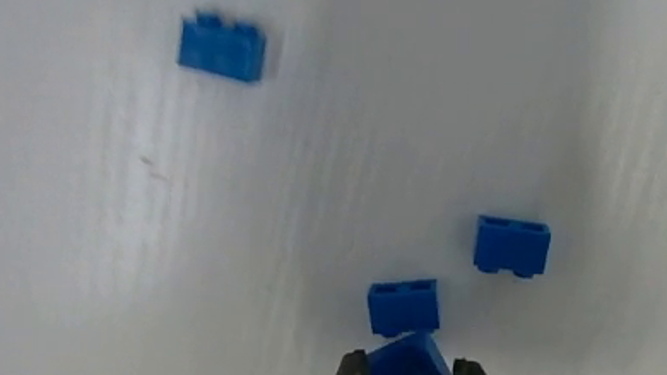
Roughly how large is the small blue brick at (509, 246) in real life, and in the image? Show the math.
Physical size ≈ 1.6 cm
Edges: (475, 242), (548, 251)
Apparent size = √((548 − 475)² + (251 − 242)²) = 74 px
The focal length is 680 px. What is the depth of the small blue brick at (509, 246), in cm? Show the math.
Distance from the camera = focal length × physical size / apparent size = 680 × 1.6 / 74 = 14.7 cm
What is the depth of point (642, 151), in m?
0.145
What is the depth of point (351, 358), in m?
0.144
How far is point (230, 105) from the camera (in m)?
0.145
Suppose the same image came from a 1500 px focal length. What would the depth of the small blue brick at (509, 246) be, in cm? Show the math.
Distance from the camera = focal length × physical size / apparent size = 1500 × 1.6 / 74 = 32.4 cm
